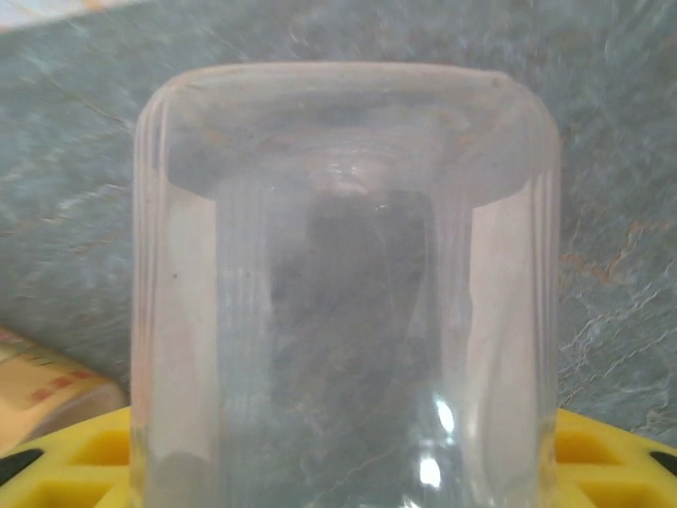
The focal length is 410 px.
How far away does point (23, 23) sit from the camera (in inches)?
11.43

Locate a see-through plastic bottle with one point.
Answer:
[339, 266]

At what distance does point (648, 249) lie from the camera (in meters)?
0.221

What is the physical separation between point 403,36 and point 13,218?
0.268 metres

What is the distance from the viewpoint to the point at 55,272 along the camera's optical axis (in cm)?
23.0

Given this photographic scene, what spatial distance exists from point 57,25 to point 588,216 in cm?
37.0

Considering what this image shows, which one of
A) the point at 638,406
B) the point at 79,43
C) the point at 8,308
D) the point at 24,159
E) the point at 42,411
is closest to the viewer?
the point at 42,411

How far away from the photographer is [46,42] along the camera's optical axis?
284mm

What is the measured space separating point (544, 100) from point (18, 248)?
32.5cm

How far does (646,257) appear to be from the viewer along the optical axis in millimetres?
220

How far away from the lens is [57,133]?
26.0 cm

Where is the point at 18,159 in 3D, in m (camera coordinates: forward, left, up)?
(0.255, 0.202, 0.057)

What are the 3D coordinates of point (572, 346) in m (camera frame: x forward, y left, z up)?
(0.206, -0.116, -0.048)

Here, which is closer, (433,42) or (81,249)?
(81,249)

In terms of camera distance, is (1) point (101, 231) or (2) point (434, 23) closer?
(1) point (101, 231)

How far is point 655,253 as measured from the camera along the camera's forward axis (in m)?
0.220

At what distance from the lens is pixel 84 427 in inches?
2.71

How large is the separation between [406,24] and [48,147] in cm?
24.5
